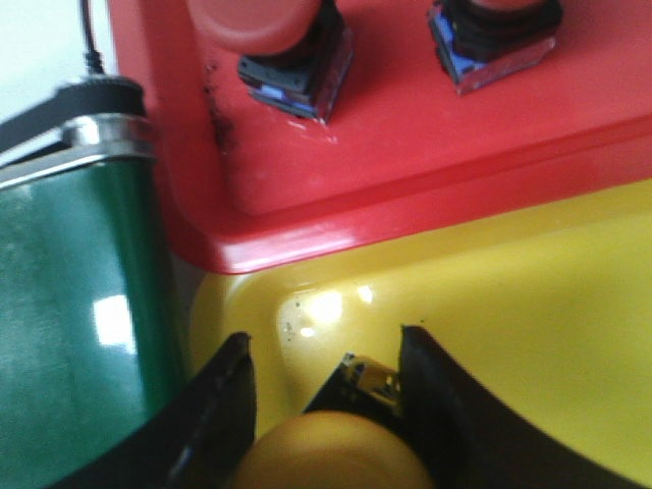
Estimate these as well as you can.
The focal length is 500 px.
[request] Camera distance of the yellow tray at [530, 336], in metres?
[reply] 0.192 m, roughly.
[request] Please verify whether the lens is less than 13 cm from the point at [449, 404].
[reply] yep
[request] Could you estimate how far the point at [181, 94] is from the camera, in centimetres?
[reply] The point at [181, 94] sits about 20.3 cm away.
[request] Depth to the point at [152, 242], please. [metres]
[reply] Roughly 0.155 m from the viewpoint.
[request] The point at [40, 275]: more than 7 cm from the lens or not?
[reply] yep
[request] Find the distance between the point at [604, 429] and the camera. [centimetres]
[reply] It's about 18.6 cm away.
